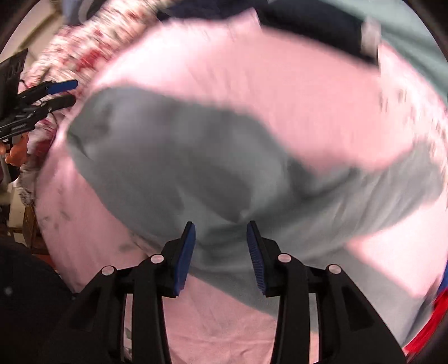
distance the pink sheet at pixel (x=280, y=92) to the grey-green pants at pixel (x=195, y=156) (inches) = 5.1
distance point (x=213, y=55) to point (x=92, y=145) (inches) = 9.2
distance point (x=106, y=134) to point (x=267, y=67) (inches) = 9.7
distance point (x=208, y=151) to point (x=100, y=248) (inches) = 6.6
